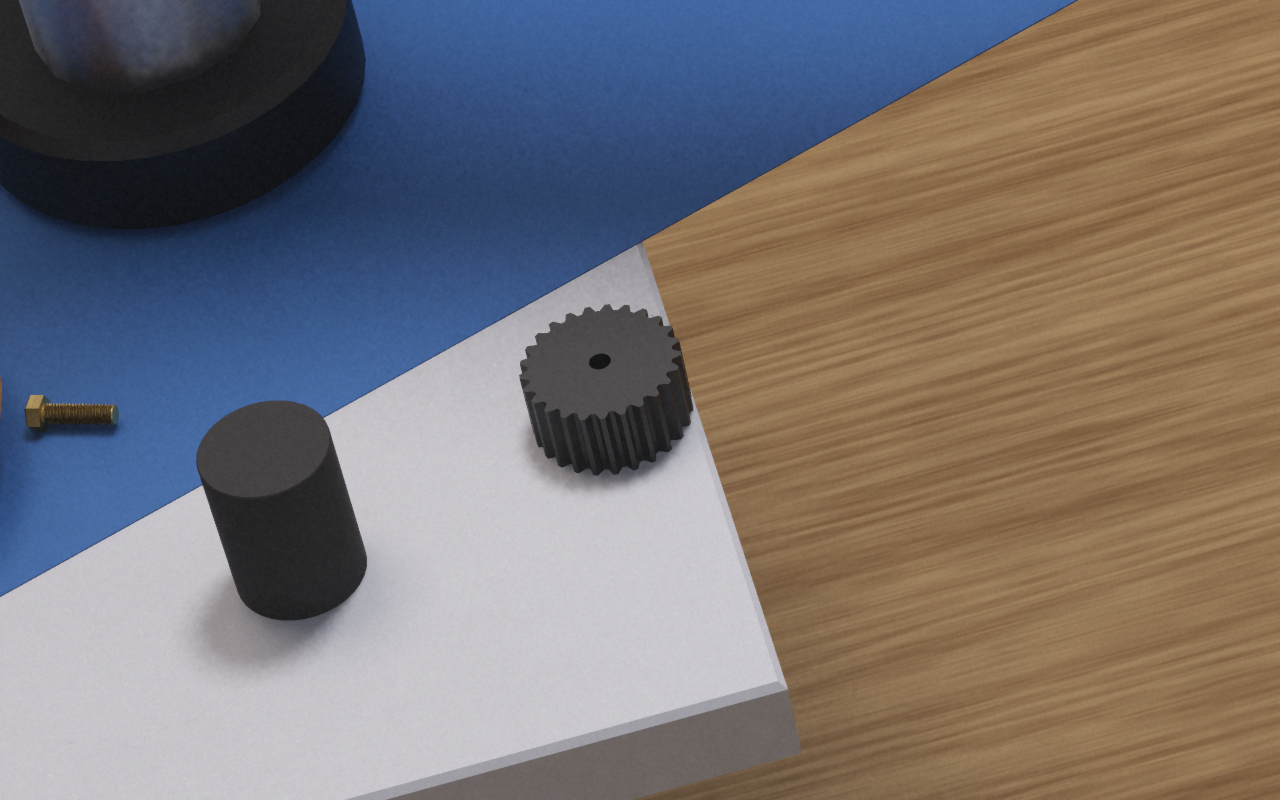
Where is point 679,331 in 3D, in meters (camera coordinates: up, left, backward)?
(0.033, -0.019, -2.331)

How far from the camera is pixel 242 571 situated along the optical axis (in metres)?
1.317

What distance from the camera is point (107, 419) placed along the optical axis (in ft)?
4.543

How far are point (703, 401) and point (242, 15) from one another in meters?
0.870

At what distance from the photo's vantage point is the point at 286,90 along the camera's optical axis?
4.698ft

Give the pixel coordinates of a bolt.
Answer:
(66, 413)

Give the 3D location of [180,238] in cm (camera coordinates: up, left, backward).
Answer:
(4.8, 13.5, -144.2)

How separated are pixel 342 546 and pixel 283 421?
38 millimetres

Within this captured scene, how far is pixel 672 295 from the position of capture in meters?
2.349

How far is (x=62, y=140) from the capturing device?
4.687ft

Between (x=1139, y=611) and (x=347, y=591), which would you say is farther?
(x=1139, y=611)

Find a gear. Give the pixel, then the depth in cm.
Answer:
(606, 389), 133.6 cm

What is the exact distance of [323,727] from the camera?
129.5cm

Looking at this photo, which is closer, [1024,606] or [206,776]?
[206,776]

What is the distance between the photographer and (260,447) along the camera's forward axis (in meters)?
1.304

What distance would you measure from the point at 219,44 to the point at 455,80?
7.6cm

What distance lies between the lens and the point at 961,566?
2192 mm

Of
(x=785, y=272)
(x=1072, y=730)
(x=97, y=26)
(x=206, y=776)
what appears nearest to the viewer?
(x=206, y=776)

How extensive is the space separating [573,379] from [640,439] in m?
0.025
